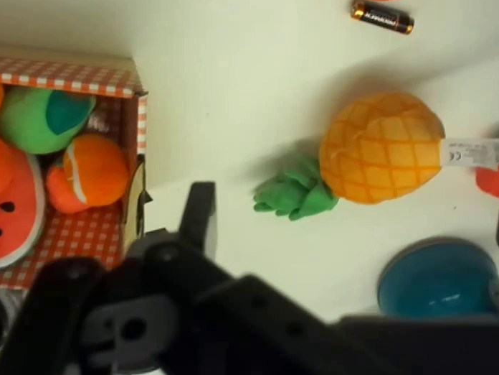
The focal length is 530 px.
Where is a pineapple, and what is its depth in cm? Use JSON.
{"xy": [380, 147], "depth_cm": 38.8}
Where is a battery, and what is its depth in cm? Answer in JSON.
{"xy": [382, 17], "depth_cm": 40.8}
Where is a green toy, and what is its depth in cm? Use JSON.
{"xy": [29, 116], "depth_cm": 37.6}
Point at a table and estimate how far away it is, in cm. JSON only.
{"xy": [222, 16], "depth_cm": 41.9}
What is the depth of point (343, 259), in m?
0.559
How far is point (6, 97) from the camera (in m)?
0.385
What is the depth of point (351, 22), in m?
0.426
